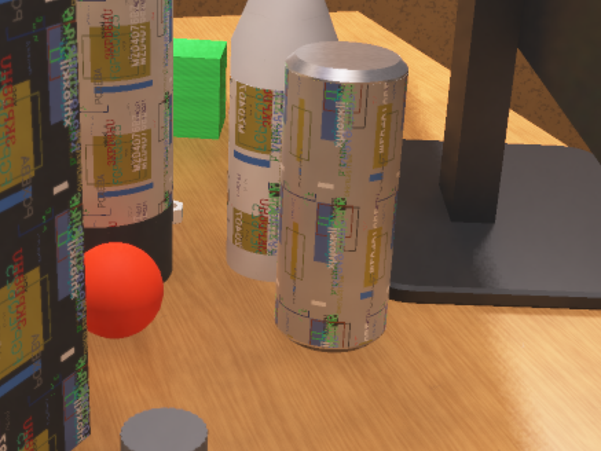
* **distant one of the spot at (47, 125), the spot at (572, 140):** The spot at (572, 140)
* **camera distance difference the spot at (197, 388) vs the spot at (22, 145):** 4.5 in
* **true distance the spot at (197, 388) to the spot at (493, 336):** 5.8 in
* **viewer distance to the spot at (29, 165):** 14.7 in
* **measured depth of the spot at (493, 336):** 21.2 in
* **distance the spot at (22, 145) to the spot at (572, 140):** 101.1 in
* **d(the spot at (68, 187), the spot at (29, 165)):** 1.0 in
